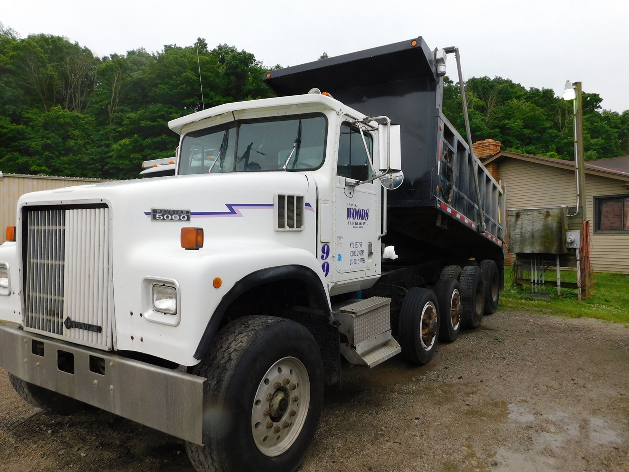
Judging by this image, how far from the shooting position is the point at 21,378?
291 centimetres

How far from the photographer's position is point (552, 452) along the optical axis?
10.5 feet

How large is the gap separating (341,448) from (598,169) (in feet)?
47.4

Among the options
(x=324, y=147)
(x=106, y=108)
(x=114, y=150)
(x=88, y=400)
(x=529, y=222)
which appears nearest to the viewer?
(x=88, y=400)

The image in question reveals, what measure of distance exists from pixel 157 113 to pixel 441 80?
2315cm

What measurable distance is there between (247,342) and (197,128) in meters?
2.46

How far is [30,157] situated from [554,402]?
102 feet

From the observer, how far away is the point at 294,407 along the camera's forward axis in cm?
290

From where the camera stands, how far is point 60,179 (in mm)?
13008

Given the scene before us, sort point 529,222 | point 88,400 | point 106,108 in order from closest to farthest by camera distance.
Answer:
point 88,400 < point 529,222 < point 106,108

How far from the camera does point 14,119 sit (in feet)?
99.6

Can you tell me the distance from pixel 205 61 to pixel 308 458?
24.3 m

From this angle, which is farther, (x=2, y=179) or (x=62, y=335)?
(x=2, y=179)

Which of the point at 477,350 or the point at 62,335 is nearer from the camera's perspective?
the point at 62,335

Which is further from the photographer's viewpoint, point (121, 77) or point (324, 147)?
point (121, 77)

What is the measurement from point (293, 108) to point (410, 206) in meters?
2.01

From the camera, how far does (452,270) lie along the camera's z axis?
264 inches

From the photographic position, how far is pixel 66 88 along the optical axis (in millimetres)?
35938

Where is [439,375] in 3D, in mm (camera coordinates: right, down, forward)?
(1365, 1530, 4871)

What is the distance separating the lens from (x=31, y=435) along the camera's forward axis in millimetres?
3391

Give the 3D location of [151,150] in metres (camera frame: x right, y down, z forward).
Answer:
(-9.20, -4.82, 25.11)

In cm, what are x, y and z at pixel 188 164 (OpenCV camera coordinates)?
(-120, -68, 424)

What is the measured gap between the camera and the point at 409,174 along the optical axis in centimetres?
517
